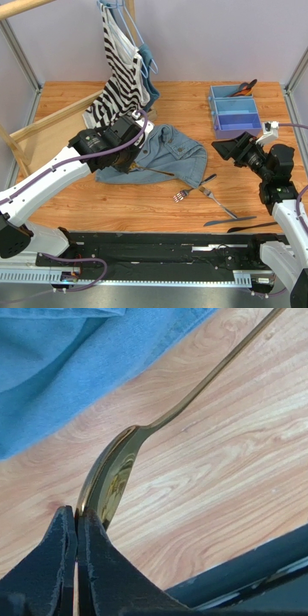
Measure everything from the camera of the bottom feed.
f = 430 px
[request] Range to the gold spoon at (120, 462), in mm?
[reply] 159
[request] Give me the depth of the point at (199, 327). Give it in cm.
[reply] 32.3
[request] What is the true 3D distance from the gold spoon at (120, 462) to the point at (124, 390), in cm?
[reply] 18.6
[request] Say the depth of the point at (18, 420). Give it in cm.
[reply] 32.0
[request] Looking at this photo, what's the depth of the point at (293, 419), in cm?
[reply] 34.3
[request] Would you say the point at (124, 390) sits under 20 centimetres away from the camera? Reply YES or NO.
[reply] NO
